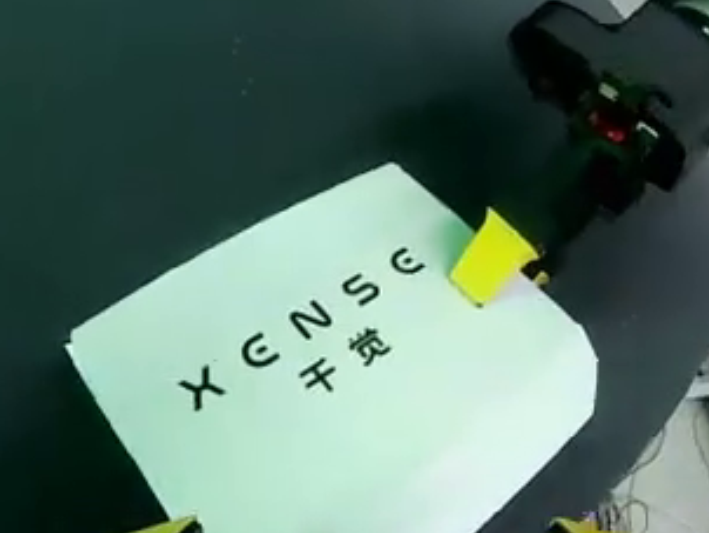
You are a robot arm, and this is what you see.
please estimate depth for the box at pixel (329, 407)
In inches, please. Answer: 7.0
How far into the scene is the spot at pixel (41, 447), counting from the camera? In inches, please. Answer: 8.2
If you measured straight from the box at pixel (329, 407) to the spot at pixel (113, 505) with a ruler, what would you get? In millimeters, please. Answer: 137
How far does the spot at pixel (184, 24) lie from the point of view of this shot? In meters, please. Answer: 0.307
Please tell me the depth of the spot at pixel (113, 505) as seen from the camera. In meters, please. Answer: 0.211
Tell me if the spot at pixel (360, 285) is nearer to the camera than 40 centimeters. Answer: yes
